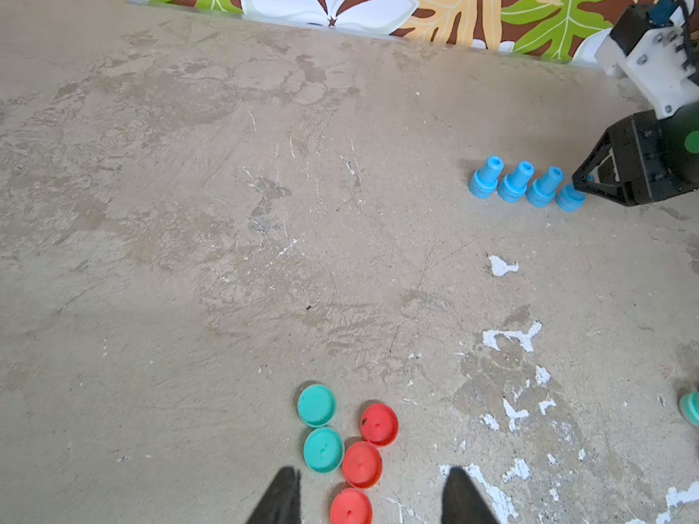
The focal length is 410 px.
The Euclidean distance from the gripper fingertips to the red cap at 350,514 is 19 centimeters.
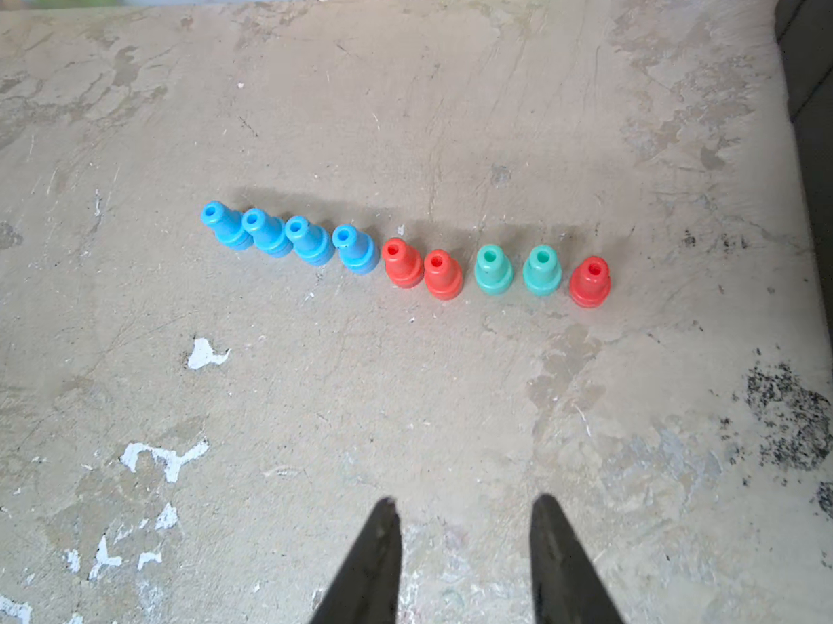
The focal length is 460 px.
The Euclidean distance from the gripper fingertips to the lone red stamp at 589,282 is 20 centimeters.
